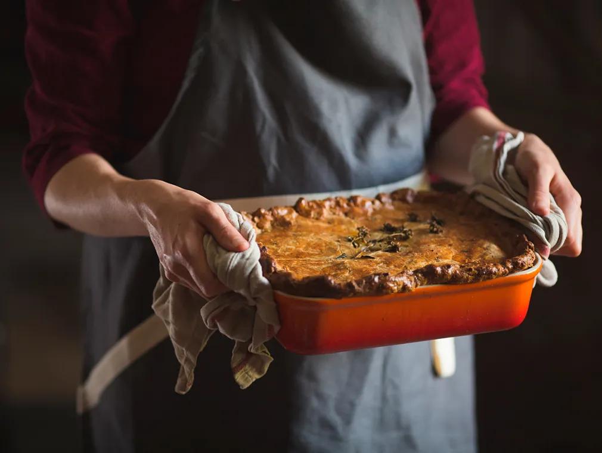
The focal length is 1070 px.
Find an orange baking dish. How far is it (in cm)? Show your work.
Pixel: (404, 315)
Endpoints: (279, 331), (530, 297)
Apparent span = √((530 - 279)² + (331 - 297)²) = 253 px
Physical span ≈ 25.9 cm
Distance = focal length × physical span / apparent span = 1070 × 25.9 / 253 = 109.5 cm
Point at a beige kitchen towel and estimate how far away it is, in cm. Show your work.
Pixel: (223, 309)
Endpoints: (185, 393), (241, 216)
Apparent span = √((241 - 185)² + (393 - 216)²) = 186 px
Physical span ≈ 19.1 cm
Distance = focal length × physical span / apparent span = 1070 × 19.1 / 186 = 109.9 cm
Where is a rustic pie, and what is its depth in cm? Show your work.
Pixel: (385, 244)
Endpoints: (260, 246), (530, 241)
Apparent span = √((530 - 260)² + (246 - 241)²) = 270 px
Physical span ≈ 29.6 cm
Distance = focal length × physical span / apparent span = 1070 × 29.6 / 270 = 117.3 cm
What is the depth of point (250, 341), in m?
1.124
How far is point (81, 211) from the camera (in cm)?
127.5
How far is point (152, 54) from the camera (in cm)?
131.1
